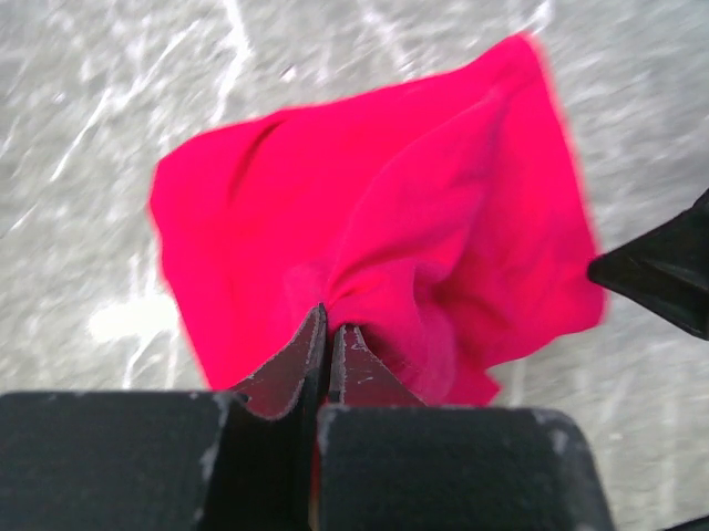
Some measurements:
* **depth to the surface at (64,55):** 335 mm
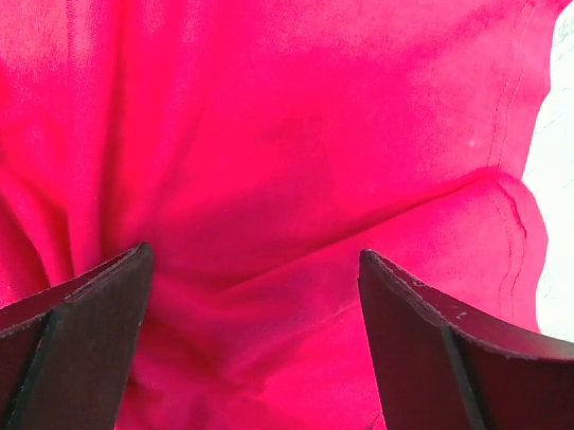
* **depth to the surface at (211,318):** 158 mm
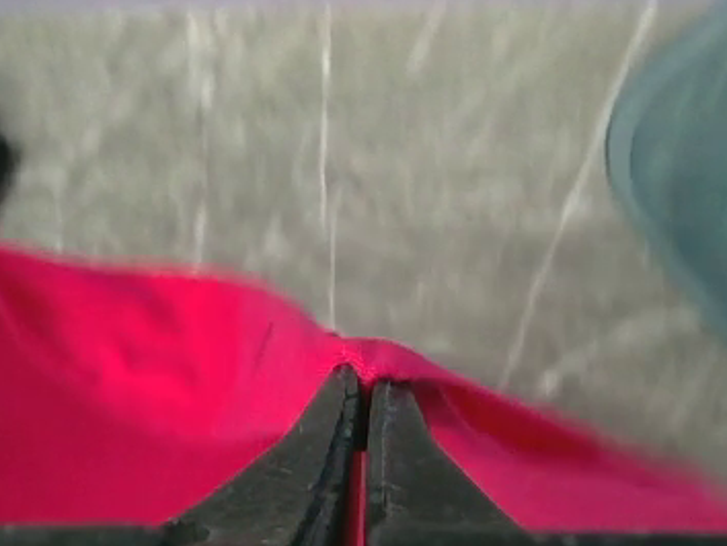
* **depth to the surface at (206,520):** 79 mm
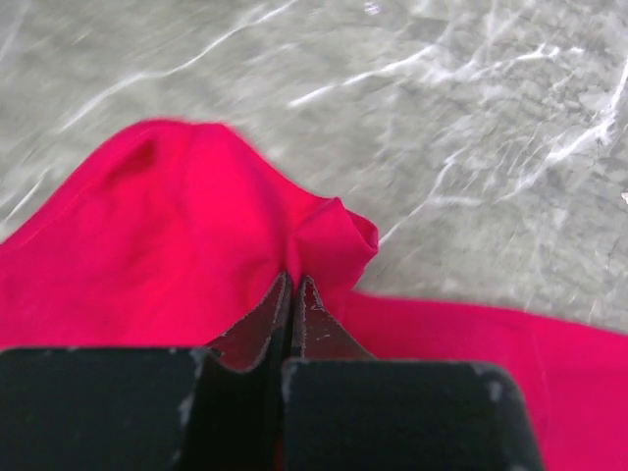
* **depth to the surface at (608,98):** 214 mm
